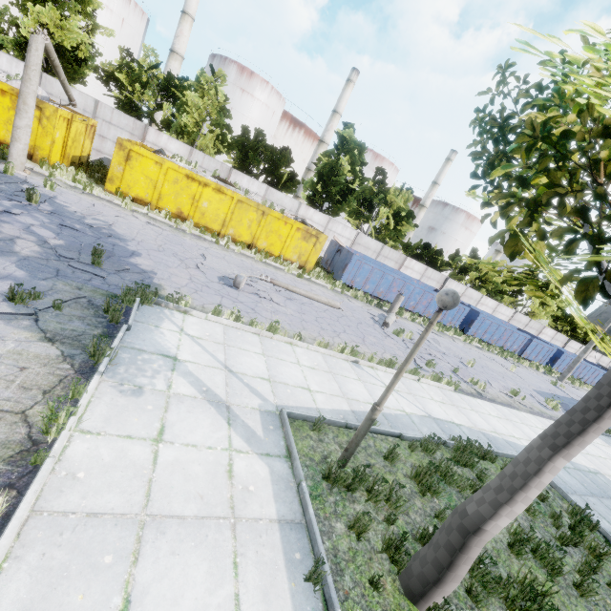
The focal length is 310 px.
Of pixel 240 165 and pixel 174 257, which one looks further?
pixel 240 165

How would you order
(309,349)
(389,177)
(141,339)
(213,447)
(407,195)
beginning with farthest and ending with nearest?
(389,177)
(407,195)
(309,349)
(141,339)
(213,447)

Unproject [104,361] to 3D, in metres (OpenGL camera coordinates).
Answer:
(-3.16, -0.88, -4.80)

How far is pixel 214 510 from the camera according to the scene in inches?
144

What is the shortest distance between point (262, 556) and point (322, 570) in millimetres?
684

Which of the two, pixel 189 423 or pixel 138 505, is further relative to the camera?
pixel 189 423

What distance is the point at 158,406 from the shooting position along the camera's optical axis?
468 centimetres

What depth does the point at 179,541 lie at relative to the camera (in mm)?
3203

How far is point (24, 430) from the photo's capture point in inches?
138

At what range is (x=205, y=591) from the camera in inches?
116

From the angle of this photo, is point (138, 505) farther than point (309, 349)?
No

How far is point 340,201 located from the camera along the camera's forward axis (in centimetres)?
2758

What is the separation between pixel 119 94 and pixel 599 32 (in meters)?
29.2

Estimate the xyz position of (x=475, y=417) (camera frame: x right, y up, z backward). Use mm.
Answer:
(5687, -3744, -10195)

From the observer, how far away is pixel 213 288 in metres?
9.96

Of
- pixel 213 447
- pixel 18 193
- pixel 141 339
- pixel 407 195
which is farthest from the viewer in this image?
pixel 407 195

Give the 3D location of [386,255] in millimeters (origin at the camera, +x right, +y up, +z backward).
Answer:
(7555, 4694, -28609)

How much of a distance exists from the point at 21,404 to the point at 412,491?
611 centimetres

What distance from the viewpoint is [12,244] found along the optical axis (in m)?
6.90

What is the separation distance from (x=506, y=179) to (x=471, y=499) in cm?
399

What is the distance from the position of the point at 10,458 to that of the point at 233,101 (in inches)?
2105

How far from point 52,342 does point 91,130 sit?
18183 millimetres

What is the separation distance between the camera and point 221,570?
124 inches
